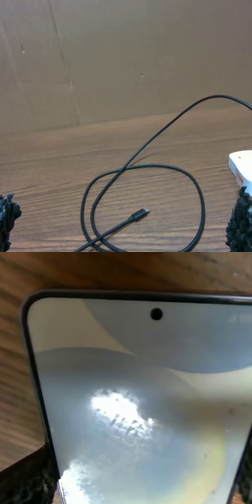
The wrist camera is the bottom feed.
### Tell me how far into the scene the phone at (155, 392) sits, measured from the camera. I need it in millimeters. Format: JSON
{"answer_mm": 73}

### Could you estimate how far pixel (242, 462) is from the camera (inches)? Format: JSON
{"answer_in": 3.4}

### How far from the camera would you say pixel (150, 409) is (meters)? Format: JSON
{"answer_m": 0.076}

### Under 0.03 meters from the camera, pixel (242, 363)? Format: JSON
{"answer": false}

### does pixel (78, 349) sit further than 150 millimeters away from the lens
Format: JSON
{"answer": false}

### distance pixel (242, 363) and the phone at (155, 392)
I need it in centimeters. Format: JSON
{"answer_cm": 2.9}

